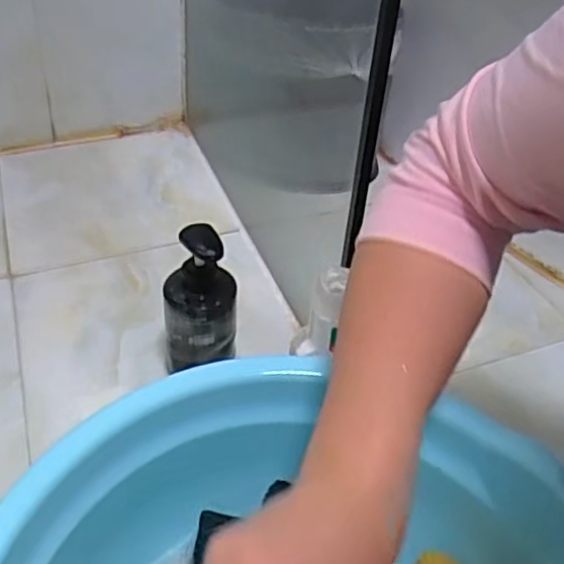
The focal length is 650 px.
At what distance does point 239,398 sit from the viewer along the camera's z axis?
49.4 centimetres

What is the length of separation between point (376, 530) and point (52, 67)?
0.796m

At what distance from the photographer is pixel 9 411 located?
0.645m

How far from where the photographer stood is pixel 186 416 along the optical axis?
485mm

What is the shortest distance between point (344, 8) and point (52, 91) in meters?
0.438

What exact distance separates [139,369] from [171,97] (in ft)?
1.544

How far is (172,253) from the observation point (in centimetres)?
79.4

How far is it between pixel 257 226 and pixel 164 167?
0.186m

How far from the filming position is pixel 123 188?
90.2cm

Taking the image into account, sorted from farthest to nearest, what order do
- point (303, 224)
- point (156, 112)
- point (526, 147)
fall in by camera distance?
point (156, 112)
point (303, 224)
point (526, 147)

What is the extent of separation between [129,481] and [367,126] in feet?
1.037

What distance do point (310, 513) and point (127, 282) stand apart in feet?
1.660

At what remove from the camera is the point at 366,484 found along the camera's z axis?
0.316 m

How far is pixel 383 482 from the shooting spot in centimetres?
31.8

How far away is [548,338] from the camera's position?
0.751m

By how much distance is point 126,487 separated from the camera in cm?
47.9

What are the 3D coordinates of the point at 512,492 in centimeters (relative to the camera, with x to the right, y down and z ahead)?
(15.1, 13.6, 45.9)

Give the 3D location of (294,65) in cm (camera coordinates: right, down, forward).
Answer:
(1.5, -26.2, 75.9)

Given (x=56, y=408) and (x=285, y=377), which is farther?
(x=56, y=408)

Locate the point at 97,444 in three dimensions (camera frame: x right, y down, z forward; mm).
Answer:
(-124, 107, 448)

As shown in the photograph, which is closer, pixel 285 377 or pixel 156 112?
pixel 285 377

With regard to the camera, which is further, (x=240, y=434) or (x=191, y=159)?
(x=191, y=159)

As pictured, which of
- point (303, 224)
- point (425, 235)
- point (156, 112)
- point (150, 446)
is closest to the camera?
point (425, 235)
